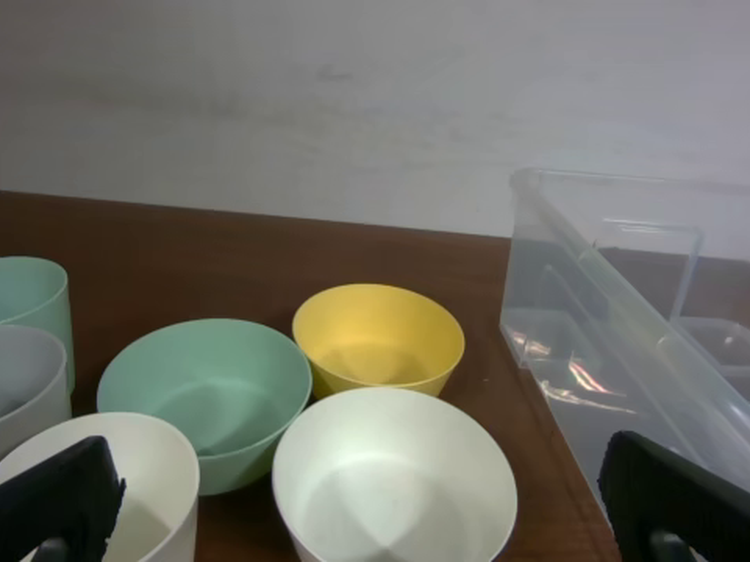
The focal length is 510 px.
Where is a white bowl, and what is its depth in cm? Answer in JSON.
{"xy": [397, 486], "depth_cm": 28.9}
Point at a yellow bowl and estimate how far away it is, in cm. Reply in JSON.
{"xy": [380, 337], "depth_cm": 40.9}
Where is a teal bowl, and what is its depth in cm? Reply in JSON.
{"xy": [213, 375], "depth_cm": 34.8}
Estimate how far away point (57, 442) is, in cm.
20.1
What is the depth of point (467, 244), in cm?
60.3
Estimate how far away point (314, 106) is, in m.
0.56
